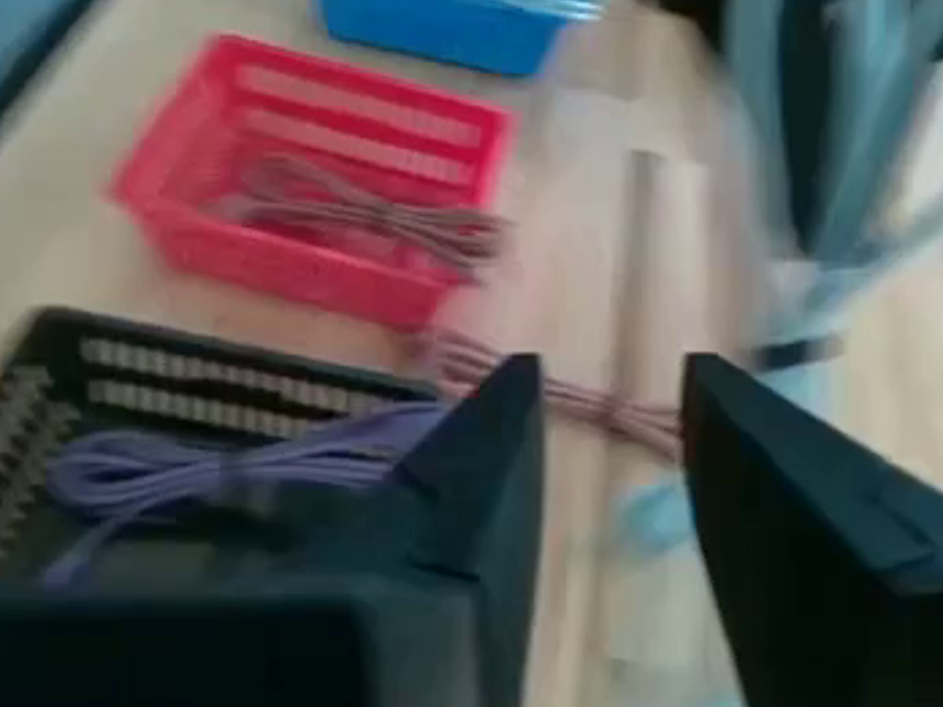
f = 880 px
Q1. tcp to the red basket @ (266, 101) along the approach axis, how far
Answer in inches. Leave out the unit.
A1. 13.5

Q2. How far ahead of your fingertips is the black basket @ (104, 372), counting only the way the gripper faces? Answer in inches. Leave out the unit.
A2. 7.8

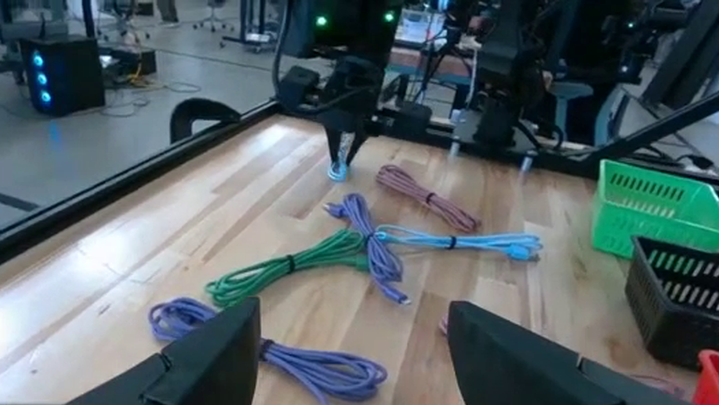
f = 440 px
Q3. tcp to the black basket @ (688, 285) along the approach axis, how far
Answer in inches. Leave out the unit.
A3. 10.5

